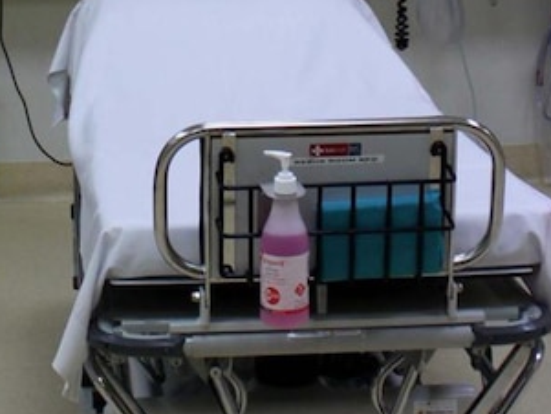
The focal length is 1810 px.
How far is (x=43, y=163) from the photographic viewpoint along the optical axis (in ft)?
18.8

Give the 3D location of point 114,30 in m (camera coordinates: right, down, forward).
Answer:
(-0.33, -0.36, 3.67)

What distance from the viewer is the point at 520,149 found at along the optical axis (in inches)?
232

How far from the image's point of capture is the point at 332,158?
2.65 metres

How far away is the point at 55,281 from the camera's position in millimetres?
4860

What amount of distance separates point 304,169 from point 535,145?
11.0 feet

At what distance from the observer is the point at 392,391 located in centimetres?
300

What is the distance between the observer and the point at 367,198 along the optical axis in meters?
2.69

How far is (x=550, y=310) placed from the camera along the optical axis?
2.85 meters

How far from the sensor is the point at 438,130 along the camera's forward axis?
266 centimetres

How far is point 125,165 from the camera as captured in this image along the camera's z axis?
9.83 feet

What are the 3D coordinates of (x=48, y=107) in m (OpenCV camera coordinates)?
(-0.72, -0.31, 5.69)

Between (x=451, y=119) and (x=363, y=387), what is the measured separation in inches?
22.8

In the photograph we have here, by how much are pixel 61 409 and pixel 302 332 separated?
4.46 feet

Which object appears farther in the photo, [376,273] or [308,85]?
[308,85]

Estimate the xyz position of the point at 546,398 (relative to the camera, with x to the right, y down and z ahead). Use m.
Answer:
(0.59, 0.41, 3.97)

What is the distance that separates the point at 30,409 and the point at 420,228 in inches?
58.9

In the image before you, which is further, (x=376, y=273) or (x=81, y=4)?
(x=81, y=4)

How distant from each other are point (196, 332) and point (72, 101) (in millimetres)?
981

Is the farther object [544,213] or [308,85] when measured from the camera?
[308,85]

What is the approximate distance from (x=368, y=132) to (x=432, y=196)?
0.15 m
